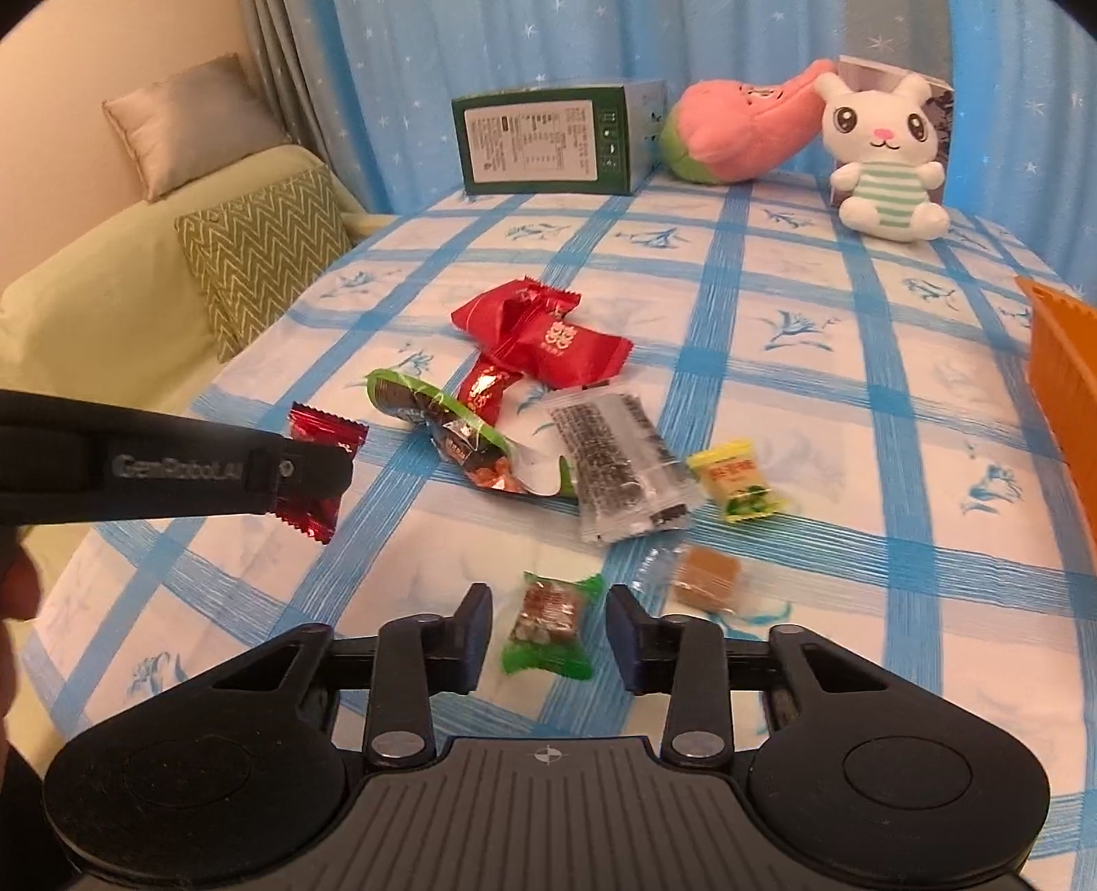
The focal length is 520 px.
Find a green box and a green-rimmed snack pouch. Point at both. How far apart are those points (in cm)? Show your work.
Green box: pixel (592, 137), depth ≈ 44.6 cm
Green-rimmed snack pouch: pixel (542, 639), depth ≈ 16.7 cm
Gap across the image ≈ 40.5 cm
Depth gap = 44.6 − 16.7 = 27.9 cm
Distance = √(gap across the image² + depth gap²) = √(40.5² + 27.9²) = 49.2 cm
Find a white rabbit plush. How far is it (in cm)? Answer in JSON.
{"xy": [882, 137], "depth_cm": 31.8}
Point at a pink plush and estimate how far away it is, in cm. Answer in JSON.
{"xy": [737, 128], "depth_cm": 42.1}
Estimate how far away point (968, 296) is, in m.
0.31
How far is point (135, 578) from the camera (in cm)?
21.2
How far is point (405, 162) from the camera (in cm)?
108.7
